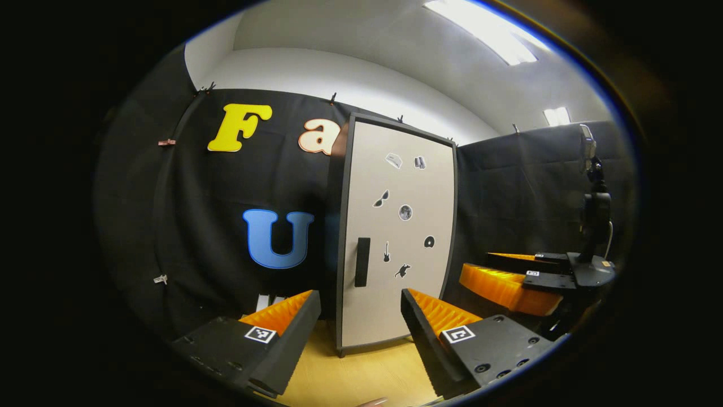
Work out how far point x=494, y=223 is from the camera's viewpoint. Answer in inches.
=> Around 38.2 in.
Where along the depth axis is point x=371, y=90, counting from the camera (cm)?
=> Around 111.1 cm.
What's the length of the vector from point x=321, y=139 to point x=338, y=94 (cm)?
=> Around 47.5 cm.
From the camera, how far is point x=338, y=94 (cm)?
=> Around 98.7 cm.
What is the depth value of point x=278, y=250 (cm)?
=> Around 73.9 cm.
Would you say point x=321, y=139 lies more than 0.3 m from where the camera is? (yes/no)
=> Yes.
